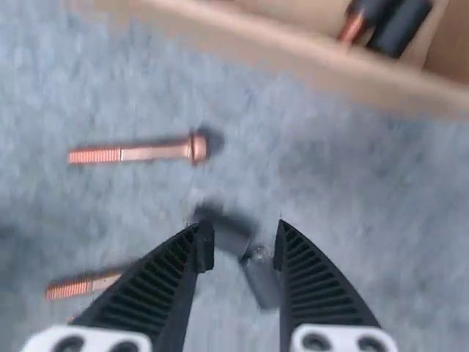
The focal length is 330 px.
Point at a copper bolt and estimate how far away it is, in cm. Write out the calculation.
Pixel: (193, 148)
Endpoints: (77, 149), (207, 149)
Size in pixels = 207 - 77 = 130 px
Physical size: about 6.9 cm
Depth = focal length * physical size / size in pixels = 330 * 6.9 / 130 = 17.5 cm
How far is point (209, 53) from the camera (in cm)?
17.2
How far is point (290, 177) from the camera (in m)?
0.188
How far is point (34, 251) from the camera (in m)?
0.188
